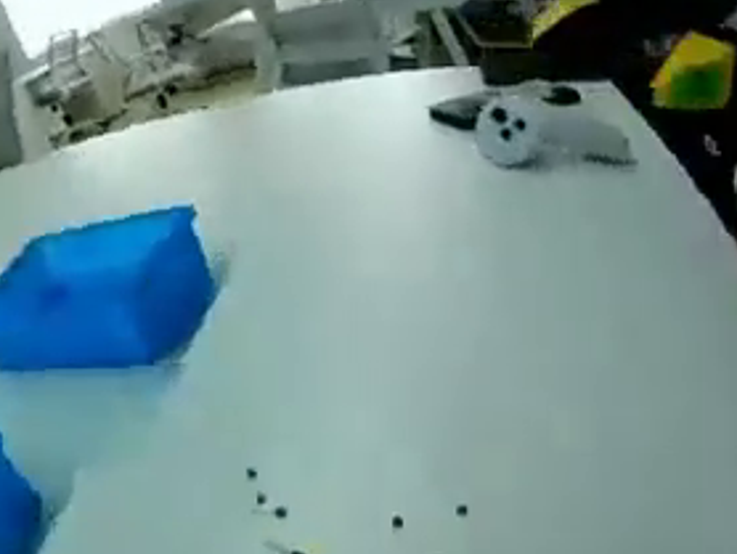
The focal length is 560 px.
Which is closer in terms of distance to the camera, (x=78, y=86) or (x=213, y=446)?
(x=213, y=446)

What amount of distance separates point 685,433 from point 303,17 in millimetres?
1966

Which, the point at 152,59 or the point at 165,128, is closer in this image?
the point at 165,128

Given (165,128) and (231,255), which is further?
(165,128)

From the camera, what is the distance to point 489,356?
0.964 ft

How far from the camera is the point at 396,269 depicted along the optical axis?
0.38 m

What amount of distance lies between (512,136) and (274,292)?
25.5 centimetres

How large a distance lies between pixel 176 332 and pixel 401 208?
0.20 metres

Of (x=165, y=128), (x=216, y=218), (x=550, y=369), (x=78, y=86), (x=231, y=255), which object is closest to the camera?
(x=550, y=369)

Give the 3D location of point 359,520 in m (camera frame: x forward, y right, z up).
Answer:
(0.222, -0.001, -0.103)

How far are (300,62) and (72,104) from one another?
2.53 metres

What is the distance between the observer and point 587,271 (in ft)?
1.12

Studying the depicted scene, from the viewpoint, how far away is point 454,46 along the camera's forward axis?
1959 millimetres

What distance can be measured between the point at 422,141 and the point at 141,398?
381 mm

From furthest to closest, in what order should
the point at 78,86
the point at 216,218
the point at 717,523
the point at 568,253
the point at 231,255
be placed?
the point at 78,86 → the point at 216,218 → the point at 231,255 → the point at 568,253 → the point at 717,523

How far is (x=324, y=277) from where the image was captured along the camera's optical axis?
15.08 inches

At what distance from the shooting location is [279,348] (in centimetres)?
32.8

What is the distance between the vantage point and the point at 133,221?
15.59 inches

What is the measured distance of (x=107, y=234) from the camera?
1.333 feet

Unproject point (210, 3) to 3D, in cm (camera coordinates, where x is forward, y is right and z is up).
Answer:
(384.6, -109.0, 215.2)

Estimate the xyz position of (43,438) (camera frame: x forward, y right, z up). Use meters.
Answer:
(0.293, -0.199, -0.096)

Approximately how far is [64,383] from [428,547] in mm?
269

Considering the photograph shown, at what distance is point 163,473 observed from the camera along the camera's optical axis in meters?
0.26
